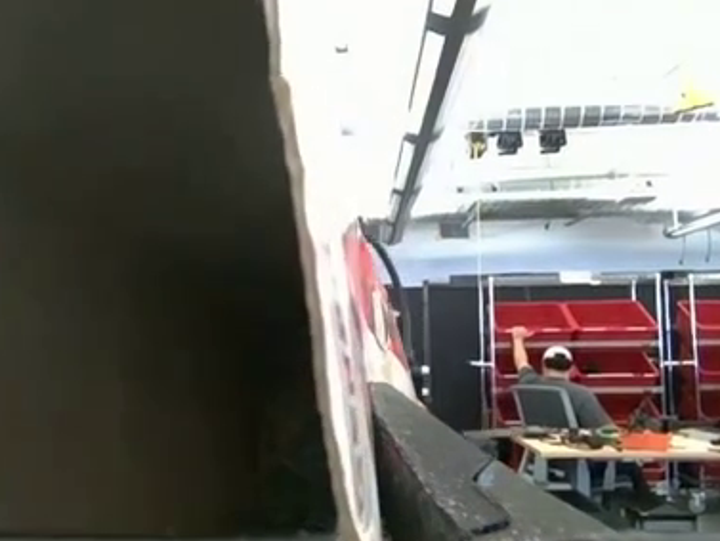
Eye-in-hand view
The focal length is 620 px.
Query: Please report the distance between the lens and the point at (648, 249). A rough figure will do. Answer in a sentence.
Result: Relative to the camera, the point at (648, 249) sits at a depth of 177 in.
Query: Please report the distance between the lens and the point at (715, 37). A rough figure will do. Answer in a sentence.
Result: Relative to the camera, the point at (715, 37) sits at a depth of 138 in.
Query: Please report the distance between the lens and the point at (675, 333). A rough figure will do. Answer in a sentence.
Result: Relative to the camera, the point at (675, 333) sits at a depth of 157 in.
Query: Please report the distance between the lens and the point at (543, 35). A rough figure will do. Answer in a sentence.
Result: Relative to the camera, the point at (543, 35) sits at a depth of 135 in.
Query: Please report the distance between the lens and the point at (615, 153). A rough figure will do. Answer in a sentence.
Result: Relative to the camera, the point at (615, 153) sits at a depth of 170 in.
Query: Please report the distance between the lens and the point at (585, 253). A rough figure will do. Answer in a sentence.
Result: Relative to the camera, the point at (585, 253) sits at a depth of 175 in.
